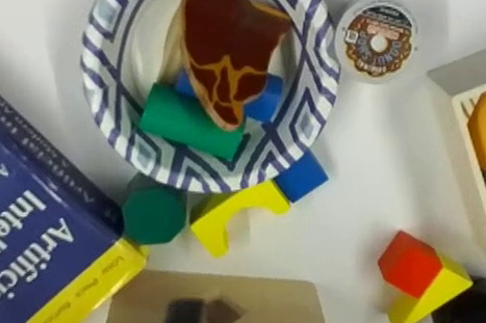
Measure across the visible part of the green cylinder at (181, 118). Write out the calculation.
Physical span ≈ 6.3 cm
Edges: (144, 104), (241, 141)
Span in pixels = √((241 - 144)² + (141 - 104)²) = 104 px
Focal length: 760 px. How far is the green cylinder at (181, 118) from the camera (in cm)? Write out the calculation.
Depth = focal length · physical span / span in pixels = 760 · 6.3 / 104 = 46.0 cm
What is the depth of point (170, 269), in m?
0.546
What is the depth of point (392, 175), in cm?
52.4
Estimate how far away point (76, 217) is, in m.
0.467
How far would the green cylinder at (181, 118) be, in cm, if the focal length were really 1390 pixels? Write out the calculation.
Depth = focal length · physical span / span in pixels = 1390 · 6.3 / 104 = 84.2 cm
